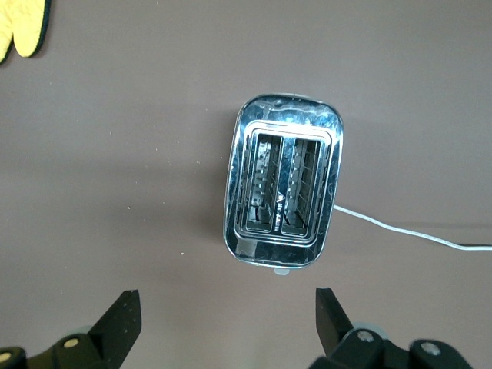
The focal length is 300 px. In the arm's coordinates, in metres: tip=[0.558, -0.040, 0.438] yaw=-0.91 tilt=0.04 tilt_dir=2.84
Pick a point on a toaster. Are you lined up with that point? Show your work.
Toaster: pixel (283, 188)
Spot straight below the gripper: (244, 202)
Gap right in the picture: about 0.055 m
Gap up in the picture: about 0.018 m
Picture right, in the arm's axes = (cos(yaw), sin(yaw)) = (cos(-0.91), sin(-0.91)) = (0.614, -0.790)
Picture up, in the arm's axes = (-sin(yaw), cos(yaw)) = (0.790, 0.614)
Move = gap right * picture right + gap up * picture up = 0.055 * (0.614, -0.790) + 0.018 * (0.790, 0.614) = (0.048, -0.032) m
Goal = tip + move = (0.558, -0.040) + (0.048, -0.032) = (0.606, -0.072) m
Distance to move = sqrt(0.048^2 + (-0.032)^2) = 0.058 m
Lined up (within 0.02 m)? 0.058 >= 0.02, so no
